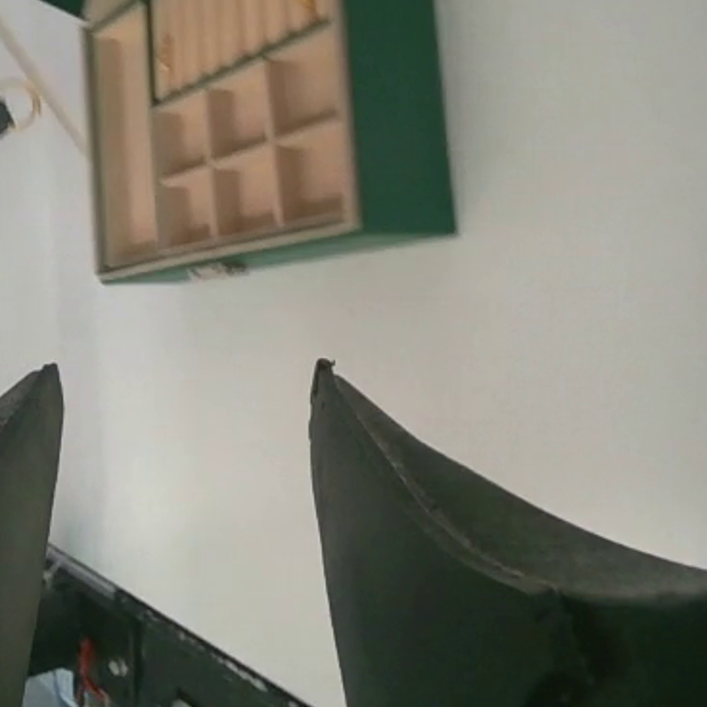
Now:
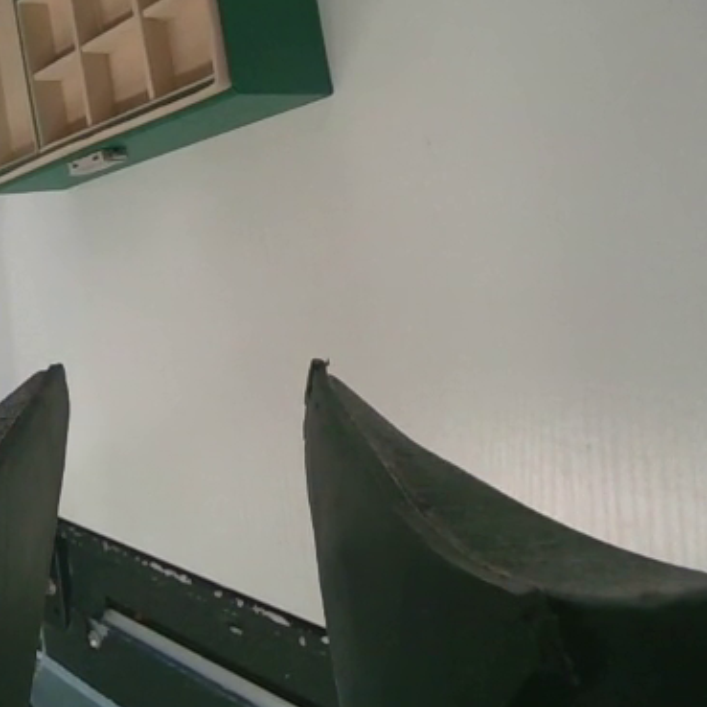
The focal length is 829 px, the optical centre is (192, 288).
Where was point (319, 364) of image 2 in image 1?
on the gripper
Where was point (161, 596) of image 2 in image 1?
[234, 698]
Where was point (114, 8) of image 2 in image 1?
[248, 129]
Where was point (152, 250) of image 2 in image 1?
[258, 355]
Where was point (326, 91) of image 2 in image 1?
[453, 231]
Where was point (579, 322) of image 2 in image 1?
[702, 506]
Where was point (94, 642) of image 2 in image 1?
out of view
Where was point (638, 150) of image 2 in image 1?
out of view
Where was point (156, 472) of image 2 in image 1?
[240, 572]
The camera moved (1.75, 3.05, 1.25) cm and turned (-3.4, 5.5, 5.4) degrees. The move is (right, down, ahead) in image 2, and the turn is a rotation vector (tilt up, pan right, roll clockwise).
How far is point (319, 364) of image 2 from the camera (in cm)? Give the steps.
In image 1: it moves with the camera, so can't triangulate
Depth ≈ 16.4 cm
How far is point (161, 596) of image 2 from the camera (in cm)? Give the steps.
In image 1: (234, 698)
Lens distortion: small
Without the rotation = (234, 698) rotated by (3.4, -5.5, -5.4) degrees = (189, 636)
Disparity in y = 636 − 596 = 40 px
Pixels from centre = 636 − 288 = 348 px
Depth = (focal length × move down − pixels from centre × move ahead) ÷ disparity = (829 × 3.05 − 348 × 1.25) ÷ 40 = (2528.45 − 435) ÷ 40 = 2093.45 ÷ 40 = 52.3 cm
